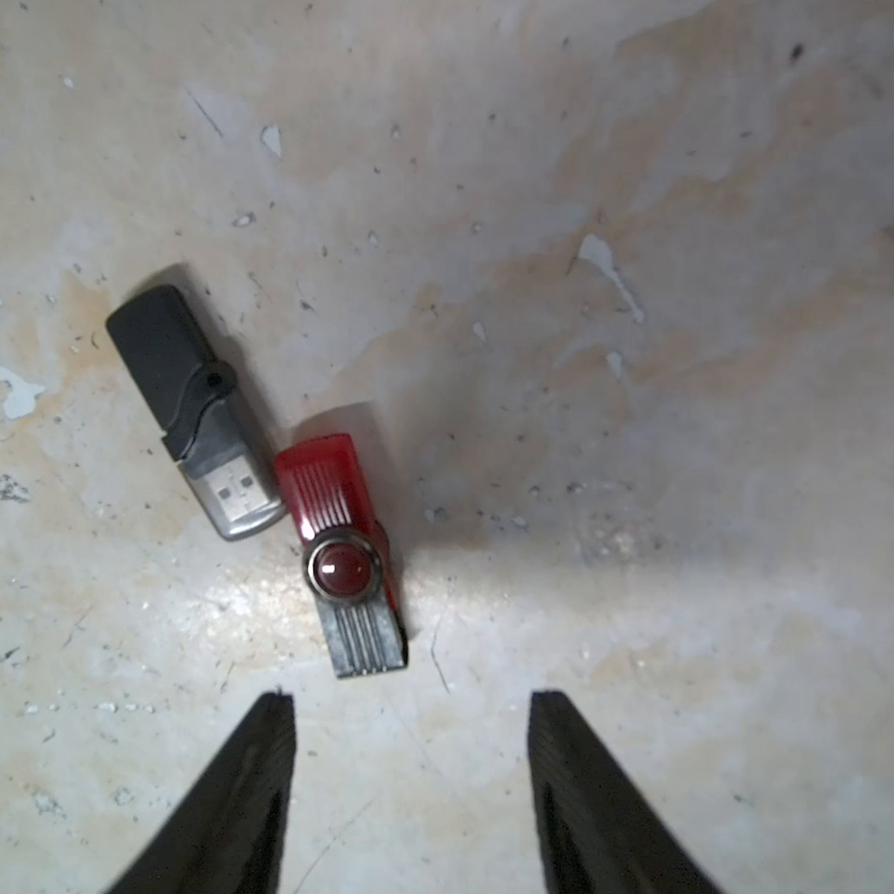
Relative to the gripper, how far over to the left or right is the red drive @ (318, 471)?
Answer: Left by 2.0 centimeters
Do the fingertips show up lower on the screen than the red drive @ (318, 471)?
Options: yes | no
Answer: yes
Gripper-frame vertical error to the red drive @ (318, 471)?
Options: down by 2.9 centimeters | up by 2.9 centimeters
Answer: up by 2.9 centimeters
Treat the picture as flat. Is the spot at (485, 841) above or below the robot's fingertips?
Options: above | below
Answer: below
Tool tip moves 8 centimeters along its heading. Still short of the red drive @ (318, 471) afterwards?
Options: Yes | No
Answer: No
